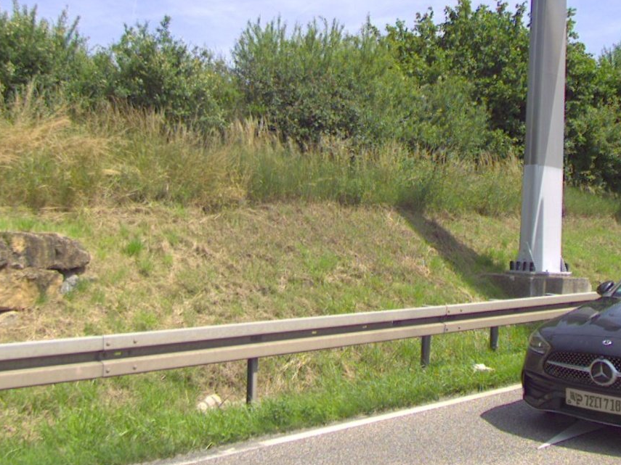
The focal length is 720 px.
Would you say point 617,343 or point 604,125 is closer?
point 617,343

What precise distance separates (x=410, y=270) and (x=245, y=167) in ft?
10.8

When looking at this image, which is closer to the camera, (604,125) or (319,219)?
(319,219)

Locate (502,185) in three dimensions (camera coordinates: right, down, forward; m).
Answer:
(4.61, -1.08, 17.31)

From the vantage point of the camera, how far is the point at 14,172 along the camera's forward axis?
31.8 feet

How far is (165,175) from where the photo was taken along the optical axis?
443 inches

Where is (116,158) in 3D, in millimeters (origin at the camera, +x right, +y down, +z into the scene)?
(-3163, -1168, 11744)

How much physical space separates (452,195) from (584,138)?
744 cm

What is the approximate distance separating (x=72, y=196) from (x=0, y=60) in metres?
3.68

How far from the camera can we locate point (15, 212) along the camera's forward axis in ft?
30.6

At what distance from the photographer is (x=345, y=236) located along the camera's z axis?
12.0m

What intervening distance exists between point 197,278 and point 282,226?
96.3 inches

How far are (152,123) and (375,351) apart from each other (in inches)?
225

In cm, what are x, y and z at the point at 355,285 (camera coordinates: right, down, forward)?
(66, 74, 1055)

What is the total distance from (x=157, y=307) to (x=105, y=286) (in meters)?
0.67

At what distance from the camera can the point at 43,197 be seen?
9.73 m

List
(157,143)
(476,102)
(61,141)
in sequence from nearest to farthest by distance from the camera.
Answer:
1. (61,141)
2. (157,143)
3. (476,102)

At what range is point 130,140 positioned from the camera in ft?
39.2

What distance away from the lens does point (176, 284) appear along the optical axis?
9.21m

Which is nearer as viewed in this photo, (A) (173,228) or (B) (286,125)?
(A) (173,228)

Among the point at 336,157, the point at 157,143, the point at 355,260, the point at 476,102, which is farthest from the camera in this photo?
the point at 476,102

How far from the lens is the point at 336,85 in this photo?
15.5 metres

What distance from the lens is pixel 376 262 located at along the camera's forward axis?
11577 millimetres
